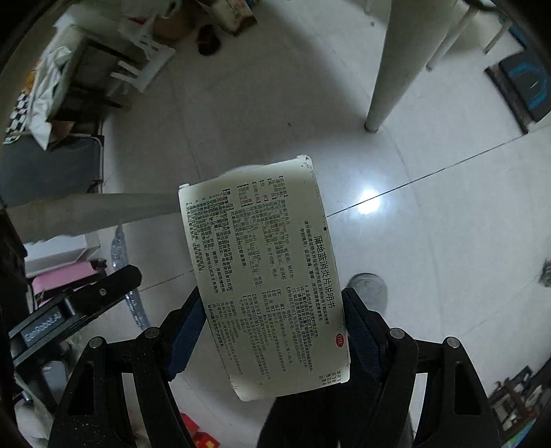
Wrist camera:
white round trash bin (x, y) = not in the image
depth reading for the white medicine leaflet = 0.09 m
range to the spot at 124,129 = 0.71 m
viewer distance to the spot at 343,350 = 0.09 m
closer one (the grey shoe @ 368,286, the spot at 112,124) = the grey shoe @ 368,286
